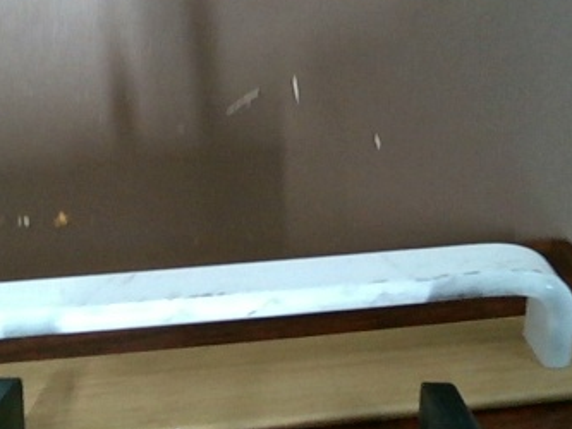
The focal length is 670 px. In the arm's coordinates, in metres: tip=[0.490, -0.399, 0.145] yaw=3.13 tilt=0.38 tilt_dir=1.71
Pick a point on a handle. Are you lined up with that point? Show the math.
Handle: at (225, 290)
Where the gripper would land: (221, 397)
Gap right in the image ≈ 0.002 m
Gap up in the image ≈ 0.021 m
Image right, in the arm's axes = (cos(yaw), sin(yaw)) = (cos(3.13), sin(3.13)) = (-1.000, 0.012)
Image up, in the arm's axes = (-sin(yaw), cos(yaw)) = (-0.012, -1.000)
Move = gap right · image right + gap up · image up = 0.002 · (-1.000, 0.012) + 0.021 · (-0.012, -1.000) = (-0.002, -0.021) m
Goal = tip + move = (0.490, -0.399) + (-0.002, -0.021) = (0.488, -0.420) m
Length of the move = √((-0.002)² + (-0.021)²) = 0.021 m
Lined up (within 0.02 m)? 0.021 ≥ 0.02, so no
